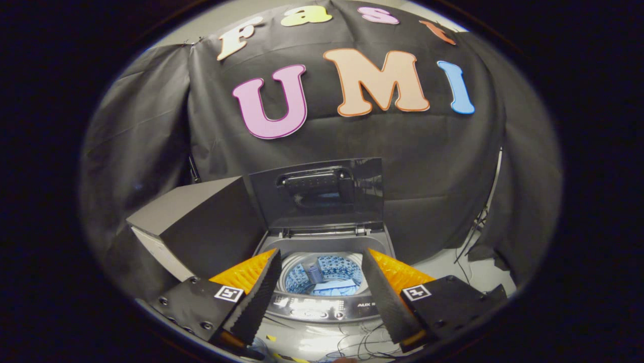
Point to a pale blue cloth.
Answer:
[332, 289]

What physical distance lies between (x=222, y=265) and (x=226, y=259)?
2.4 cm

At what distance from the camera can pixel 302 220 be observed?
1.531 feet

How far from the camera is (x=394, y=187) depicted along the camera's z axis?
57.9 centimetres

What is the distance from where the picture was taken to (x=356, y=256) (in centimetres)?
40.1

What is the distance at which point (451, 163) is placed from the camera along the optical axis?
0.500 metres

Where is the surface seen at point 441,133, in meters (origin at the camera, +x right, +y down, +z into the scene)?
(0.438, -0.208, 0.466)

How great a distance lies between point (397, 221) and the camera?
62.4 cm

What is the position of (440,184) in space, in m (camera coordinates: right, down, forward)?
(0.477, 0.009, 0.541)

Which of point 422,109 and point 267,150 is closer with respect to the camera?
point 422,109

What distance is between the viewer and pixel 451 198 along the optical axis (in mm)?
552

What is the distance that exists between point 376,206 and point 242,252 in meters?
0.405

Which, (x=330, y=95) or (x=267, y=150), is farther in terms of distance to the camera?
(x=267, y=150)

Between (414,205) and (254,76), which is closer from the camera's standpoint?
(254,76)

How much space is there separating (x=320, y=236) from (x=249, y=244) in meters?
0.220

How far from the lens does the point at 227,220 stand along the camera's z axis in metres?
0.362

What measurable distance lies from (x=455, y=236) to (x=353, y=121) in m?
0.838

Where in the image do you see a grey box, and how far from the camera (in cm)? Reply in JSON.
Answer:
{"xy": [195, 227], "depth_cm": 25.4}

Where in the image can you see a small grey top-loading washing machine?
[322, 308]

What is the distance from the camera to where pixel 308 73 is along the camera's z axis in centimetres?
44.1
